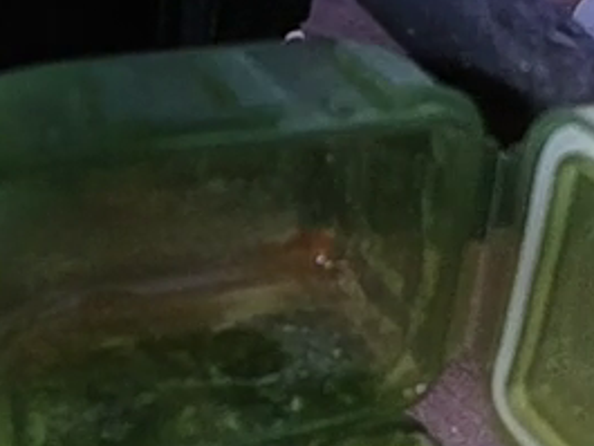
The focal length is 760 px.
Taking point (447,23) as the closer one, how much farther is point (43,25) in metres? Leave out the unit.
0.030
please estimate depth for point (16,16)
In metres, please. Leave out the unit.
0.096
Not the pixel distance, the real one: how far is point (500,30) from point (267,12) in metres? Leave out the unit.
0.046
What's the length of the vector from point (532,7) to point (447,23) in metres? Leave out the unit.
0.009
